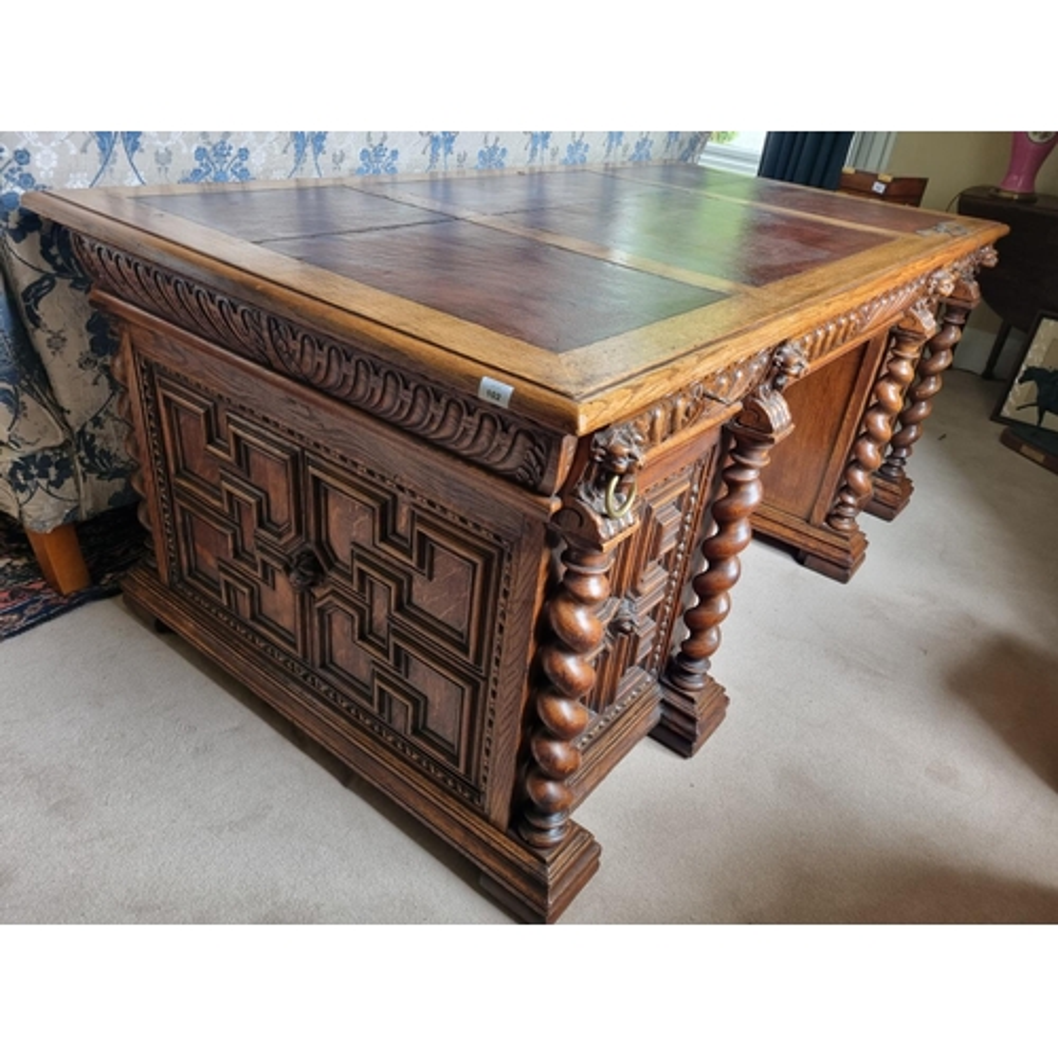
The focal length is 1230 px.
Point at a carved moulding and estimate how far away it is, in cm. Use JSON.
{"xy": [333, 369], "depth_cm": 176.2}
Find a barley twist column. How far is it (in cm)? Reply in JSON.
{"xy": [576, 629], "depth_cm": 175.8}
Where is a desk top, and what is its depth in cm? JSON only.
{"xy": [532, 265], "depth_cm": 196.3}
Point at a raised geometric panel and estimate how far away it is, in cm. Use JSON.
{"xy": [339, 578], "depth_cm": 203.1}
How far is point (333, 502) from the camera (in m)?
1.970
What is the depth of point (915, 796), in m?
2.317
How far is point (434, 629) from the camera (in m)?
1.926
